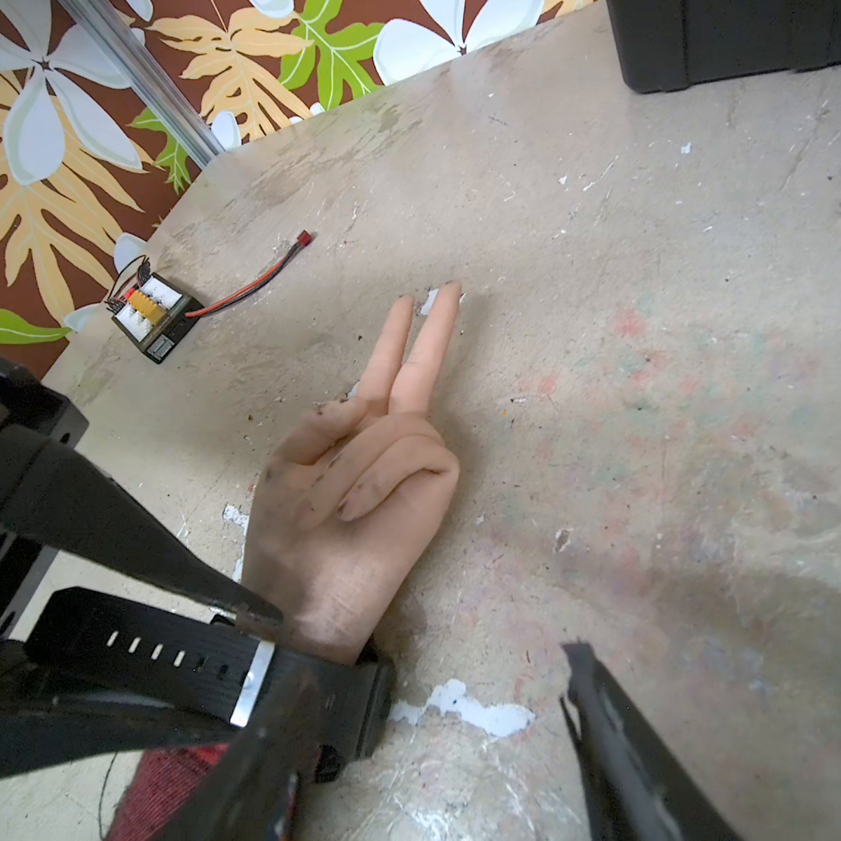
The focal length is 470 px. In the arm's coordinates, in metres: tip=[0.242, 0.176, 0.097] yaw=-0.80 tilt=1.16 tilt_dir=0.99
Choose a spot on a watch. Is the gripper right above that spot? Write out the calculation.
Watch: pixel (354, 699)
Going straight down, the gripper lands at: (562, 736)
Gap right in the picture ≈ -0.060 m
Gap up in the picture ≈ 0.009 m
Picture right, in the arm's axes = (cos(yaw), sin(yaw)) = (cos(-0.80), sin(-0.80)) = (0.697, -0.717)
Picture up, in the arm's axes = (-sin(yaw), cos(yaw)) = (0.717, 0.697)
Move = gap right × picture right + gap up × picture up = -0.060 × (0.697, -0.717) + 0.009 × (0.717, 0.697) = (-0.035, 0.049) m
New position = tip + move = (0.242, 0.176) + (-0.035, 0.049) = (0.207, 0.225) m
Length of the move = √((-0.035)² + 0.049²) = 0.060 m
Lined up (within 0.02 m)? 0.060 ≥ 0.02, so no
